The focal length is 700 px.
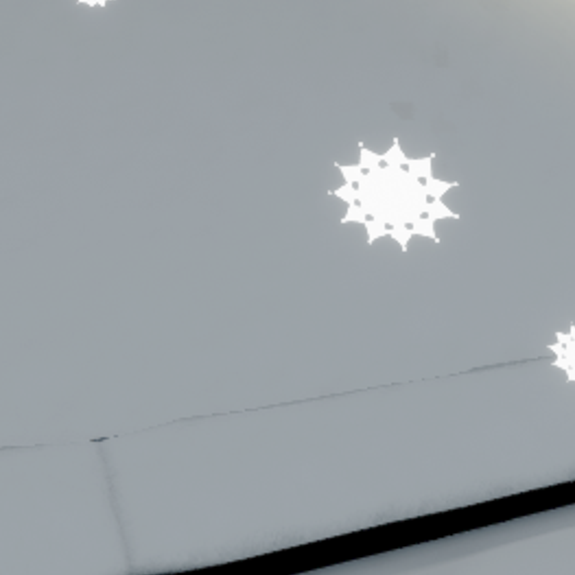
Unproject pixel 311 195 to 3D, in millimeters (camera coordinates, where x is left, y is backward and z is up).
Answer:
(-88, -2881, 377)

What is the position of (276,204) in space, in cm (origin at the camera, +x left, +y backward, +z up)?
(5, -278, 33)

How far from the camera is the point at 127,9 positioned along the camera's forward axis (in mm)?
3716

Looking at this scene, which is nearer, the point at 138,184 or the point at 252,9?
the point at 138,184

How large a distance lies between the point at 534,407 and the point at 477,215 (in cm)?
100

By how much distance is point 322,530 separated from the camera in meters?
1.89

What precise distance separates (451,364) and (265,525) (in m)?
0.90

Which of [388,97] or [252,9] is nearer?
[388,97]

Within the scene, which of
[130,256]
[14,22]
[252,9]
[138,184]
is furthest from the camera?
[252,9]

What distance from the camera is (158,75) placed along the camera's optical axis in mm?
3255

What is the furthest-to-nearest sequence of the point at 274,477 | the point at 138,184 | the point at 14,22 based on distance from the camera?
the point at 14,22
the point at 138,184
the point at 274,477

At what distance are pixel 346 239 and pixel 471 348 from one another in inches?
22.0

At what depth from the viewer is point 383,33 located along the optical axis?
14.4 ft

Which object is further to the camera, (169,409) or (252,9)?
(252,9)

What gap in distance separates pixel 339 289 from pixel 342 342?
25 centimetres

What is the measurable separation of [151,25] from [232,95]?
76cm

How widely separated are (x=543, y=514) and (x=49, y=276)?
1629 millimetres

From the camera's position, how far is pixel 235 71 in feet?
11.5

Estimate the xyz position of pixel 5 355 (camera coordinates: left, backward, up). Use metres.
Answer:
(0.79, -1.92, -0.19)

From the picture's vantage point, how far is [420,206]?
126 centimetres

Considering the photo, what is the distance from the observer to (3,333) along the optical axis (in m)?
1.97

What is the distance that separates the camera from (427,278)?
108 inches

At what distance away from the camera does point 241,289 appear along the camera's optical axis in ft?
7.89
